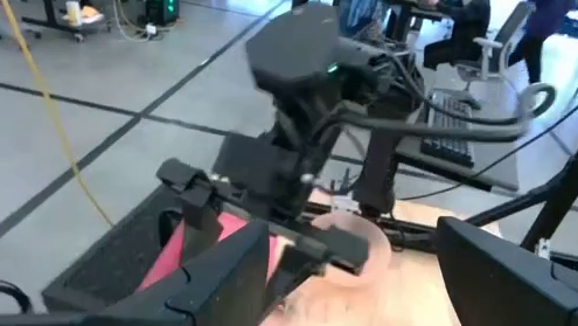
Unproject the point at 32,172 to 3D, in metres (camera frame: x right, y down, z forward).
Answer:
(-1.458, 0.053, 2.242)

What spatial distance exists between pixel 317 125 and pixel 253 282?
21.2 centimetres

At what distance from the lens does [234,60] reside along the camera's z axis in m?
4.12

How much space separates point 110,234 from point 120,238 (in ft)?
0.13

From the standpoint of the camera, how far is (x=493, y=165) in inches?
41.08

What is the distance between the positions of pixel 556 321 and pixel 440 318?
73.4 cm

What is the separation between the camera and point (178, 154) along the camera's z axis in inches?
100.55

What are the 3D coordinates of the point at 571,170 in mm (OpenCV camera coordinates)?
(535, 13, 675)

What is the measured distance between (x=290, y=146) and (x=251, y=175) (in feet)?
0.13

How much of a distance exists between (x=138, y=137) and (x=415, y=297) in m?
2.37

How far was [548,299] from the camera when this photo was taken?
59 mm

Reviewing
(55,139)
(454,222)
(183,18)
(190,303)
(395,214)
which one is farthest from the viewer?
(183,18)

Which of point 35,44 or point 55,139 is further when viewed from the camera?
point 35,44

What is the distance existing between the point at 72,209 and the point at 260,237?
7.387 feet

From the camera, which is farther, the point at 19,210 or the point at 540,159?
the point at 540,159

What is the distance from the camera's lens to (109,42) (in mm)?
4095

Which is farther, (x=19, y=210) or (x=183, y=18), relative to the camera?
(x=183, y=18)

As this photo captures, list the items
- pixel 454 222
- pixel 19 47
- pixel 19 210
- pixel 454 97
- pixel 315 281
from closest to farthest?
1. pixel 454 222
2. pixel 315 281
3. pixel 454 97
4. pixel 19 210
5. pixel 19 47

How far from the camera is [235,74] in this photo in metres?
3.83

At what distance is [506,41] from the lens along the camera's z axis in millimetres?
3241

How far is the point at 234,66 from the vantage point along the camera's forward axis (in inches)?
157.46

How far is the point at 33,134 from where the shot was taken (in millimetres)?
2552

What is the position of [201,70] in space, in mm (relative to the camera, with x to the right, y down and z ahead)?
(-855, -909, 3796)
